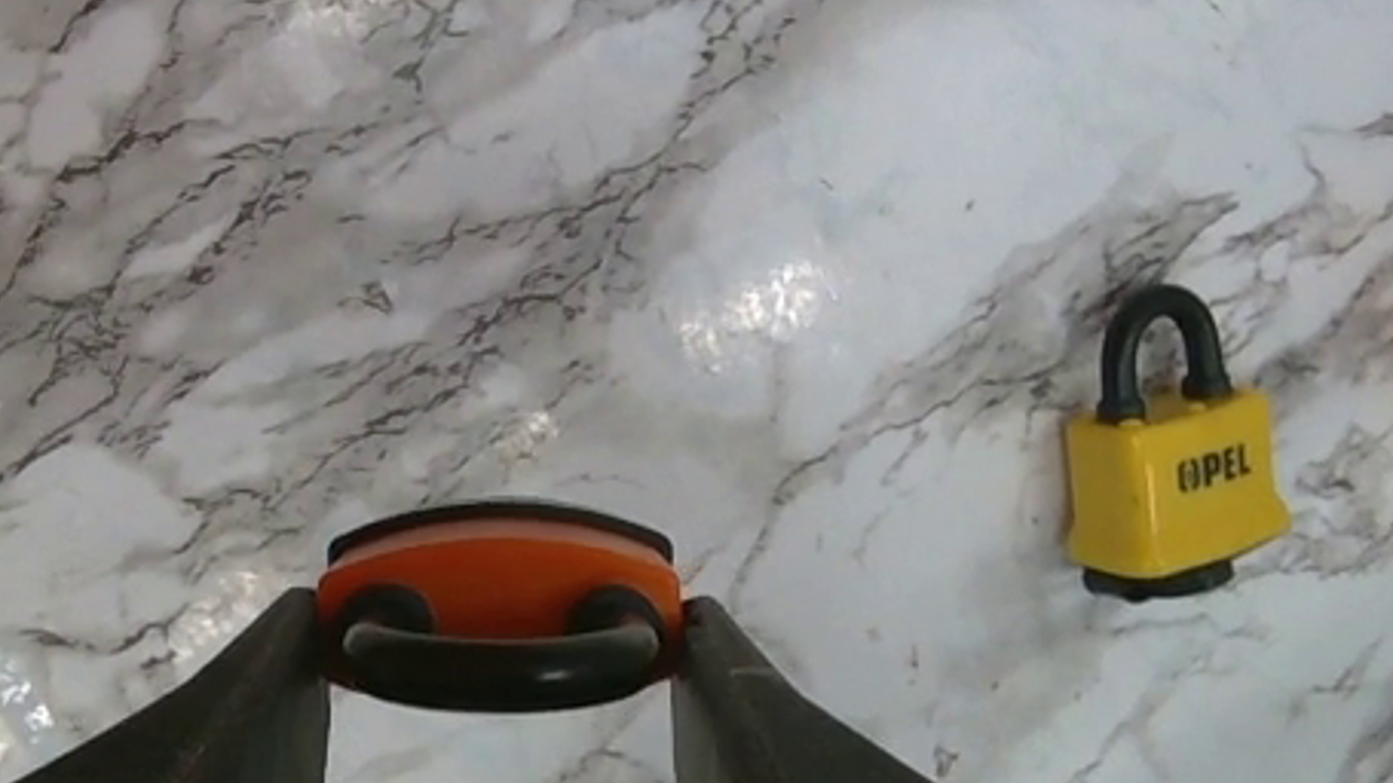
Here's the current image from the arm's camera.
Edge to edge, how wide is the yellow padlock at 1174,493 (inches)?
Approximately 1.8 inches.

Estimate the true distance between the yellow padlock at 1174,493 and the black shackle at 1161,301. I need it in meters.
roughly 0.044 meters

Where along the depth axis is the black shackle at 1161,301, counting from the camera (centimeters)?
I'd estimate 27.2 centimeters.

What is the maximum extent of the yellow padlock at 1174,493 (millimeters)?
Somewhere around 70 millimeters.

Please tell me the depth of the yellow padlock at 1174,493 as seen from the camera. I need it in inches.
Close to 10.5 inches.

